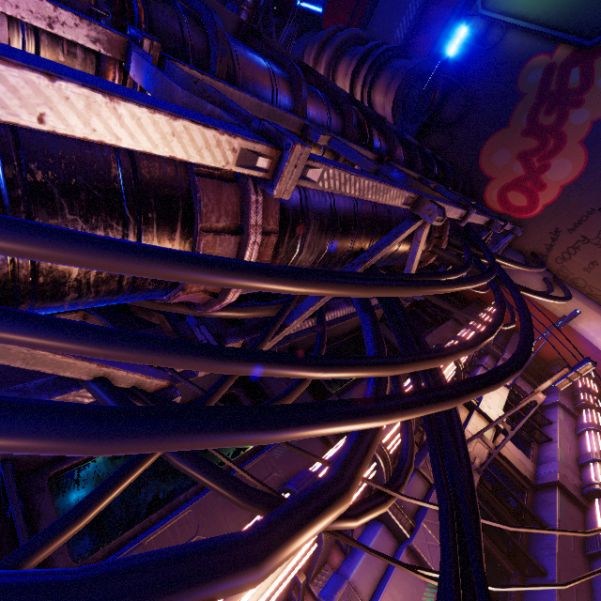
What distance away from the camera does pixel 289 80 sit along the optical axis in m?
4.86

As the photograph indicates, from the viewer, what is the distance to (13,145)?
1347 mm

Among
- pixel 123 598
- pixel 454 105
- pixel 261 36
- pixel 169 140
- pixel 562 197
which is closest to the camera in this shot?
pixel 123 598

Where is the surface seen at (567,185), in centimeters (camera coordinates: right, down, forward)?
(1122, -483, 1262)

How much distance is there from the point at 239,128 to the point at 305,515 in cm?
210

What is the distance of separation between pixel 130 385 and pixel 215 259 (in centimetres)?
138

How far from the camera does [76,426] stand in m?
0.78

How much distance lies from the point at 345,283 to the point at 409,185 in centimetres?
507

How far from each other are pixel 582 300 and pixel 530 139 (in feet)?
24.0

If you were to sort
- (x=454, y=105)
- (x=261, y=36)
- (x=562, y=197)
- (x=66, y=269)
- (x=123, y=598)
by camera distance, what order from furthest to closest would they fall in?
1. (x=454, y=105)
2. (x=562, y=197)
3. (x=261, y=36)
4. (x=66, y=269)
5. (x=123, y=598)

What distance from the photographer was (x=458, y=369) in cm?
876

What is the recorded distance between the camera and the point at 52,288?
65.1 inches

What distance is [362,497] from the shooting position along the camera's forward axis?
504 cm

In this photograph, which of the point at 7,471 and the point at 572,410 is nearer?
the point at 7,471

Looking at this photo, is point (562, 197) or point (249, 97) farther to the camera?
point (562, 197)

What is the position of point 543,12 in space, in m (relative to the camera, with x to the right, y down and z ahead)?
(9.59, -11.37, 11.88)

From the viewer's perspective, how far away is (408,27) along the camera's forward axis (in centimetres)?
1723

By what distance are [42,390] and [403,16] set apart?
77.5 feet

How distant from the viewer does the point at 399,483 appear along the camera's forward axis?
7.27 ft

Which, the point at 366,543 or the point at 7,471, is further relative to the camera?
the point at 366,543

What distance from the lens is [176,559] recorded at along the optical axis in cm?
114

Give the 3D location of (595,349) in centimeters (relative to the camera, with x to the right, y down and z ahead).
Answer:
(1406, 235, 1430)

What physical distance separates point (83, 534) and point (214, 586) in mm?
3936
